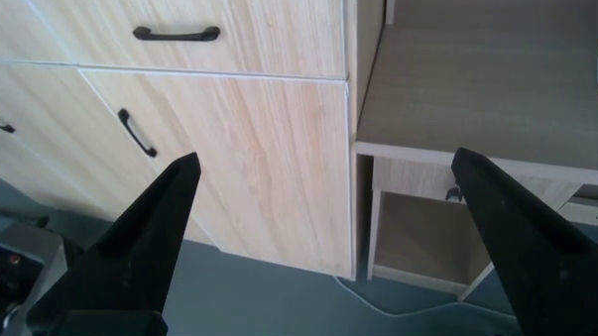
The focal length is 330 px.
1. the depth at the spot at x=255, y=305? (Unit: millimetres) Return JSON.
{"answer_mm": 1013}
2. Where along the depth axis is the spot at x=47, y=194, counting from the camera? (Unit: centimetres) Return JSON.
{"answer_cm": 107.8}
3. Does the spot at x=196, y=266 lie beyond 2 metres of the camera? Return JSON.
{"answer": false}
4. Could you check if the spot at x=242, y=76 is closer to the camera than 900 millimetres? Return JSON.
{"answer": true}
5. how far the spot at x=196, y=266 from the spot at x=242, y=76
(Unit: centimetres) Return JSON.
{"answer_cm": 87.0}
